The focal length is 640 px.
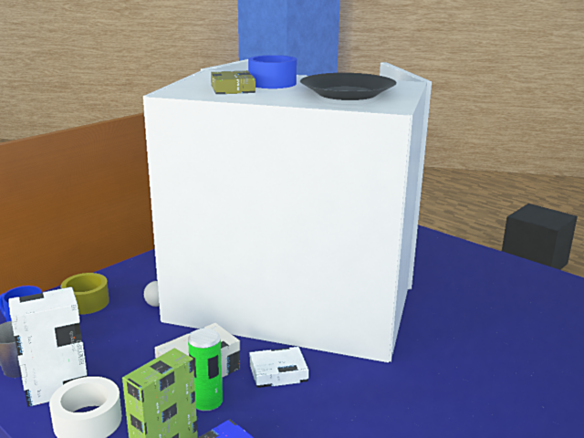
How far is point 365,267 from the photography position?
3.776 ft

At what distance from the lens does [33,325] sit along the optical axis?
1.024 metres

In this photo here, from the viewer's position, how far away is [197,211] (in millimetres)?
1201

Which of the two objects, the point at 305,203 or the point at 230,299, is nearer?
the point at 305,203

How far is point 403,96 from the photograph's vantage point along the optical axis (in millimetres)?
1158

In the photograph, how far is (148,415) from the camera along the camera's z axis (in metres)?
0.870

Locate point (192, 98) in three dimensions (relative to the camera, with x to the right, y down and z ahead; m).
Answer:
(-0.176, -0.215, 1.135)

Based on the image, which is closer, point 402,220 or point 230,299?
point 402,220

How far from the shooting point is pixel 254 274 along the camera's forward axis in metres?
1.219

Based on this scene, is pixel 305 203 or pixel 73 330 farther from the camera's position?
pixel 305 203

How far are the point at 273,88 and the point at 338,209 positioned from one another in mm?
271

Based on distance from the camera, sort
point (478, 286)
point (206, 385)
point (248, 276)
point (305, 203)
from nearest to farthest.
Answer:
1. point (206, 385)
2. point (305, 203)
3. point (248, 276)
4. point (478, 286)

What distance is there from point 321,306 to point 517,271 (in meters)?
0.600

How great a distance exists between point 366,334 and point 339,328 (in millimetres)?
50

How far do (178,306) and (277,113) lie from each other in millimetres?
463

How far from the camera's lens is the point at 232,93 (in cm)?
116.7

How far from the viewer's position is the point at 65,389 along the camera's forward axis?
3.425ft

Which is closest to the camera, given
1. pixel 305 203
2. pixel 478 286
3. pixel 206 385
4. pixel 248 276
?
pixel 206 385

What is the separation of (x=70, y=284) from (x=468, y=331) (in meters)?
0.848

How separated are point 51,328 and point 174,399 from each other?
27.6cm

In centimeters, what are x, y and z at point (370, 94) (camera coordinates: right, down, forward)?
(13.6, -21.5, 111.4)

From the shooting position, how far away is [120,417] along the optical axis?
1.047 m

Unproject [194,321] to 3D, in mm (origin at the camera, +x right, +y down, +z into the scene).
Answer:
(-198, 209, 1301)
